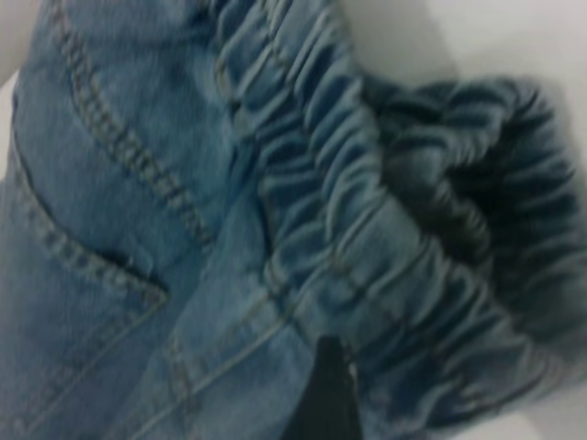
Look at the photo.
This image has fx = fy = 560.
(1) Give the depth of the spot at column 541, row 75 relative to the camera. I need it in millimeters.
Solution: 154mm
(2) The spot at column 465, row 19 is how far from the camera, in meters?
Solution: 0.169m
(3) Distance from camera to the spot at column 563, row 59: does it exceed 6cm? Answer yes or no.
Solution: Yes
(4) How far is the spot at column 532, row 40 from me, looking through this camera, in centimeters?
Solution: 15.6cm
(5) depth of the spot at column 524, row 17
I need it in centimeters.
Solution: 15.7cm
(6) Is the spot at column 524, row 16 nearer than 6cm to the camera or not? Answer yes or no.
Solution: No
